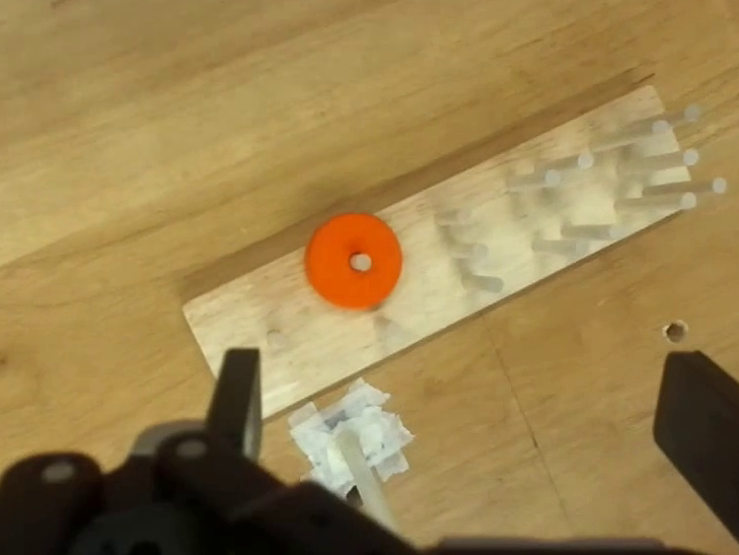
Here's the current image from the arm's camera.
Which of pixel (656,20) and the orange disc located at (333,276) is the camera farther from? Pixel (656,20).
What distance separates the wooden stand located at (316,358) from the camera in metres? 0.290 metres.
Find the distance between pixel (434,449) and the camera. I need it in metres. 0.317 metres.
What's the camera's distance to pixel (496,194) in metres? 0.305 metres.
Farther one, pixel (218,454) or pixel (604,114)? Pixel (604,114).
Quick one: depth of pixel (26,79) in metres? 0.271 metres.
